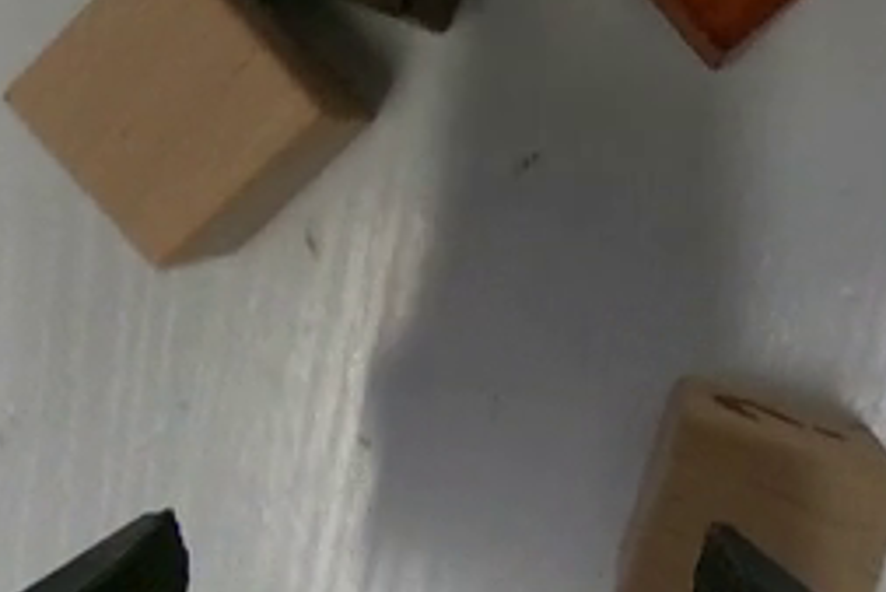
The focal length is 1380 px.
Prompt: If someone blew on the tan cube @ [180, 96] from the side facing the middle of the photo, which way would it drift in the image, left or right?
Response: left

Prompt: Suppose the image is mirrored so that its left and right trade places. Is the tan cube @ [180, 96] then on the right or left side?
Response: right

